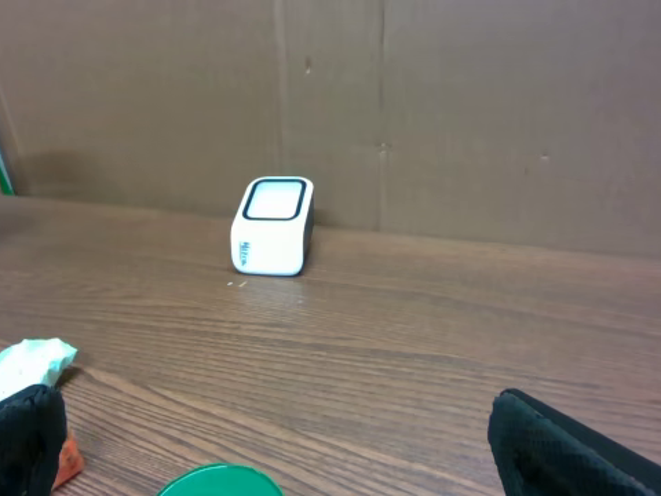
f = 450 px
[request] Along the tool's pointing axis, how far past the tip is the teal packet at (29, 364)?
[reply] Something like 0.224 m.
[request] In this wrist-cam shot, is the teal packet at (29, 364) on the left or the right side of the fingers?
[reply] That's left.
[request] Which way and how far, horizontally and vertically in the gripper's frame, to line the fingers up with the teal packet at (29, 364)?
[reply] Move the gripper 0.210 m left and 0.173 m down.
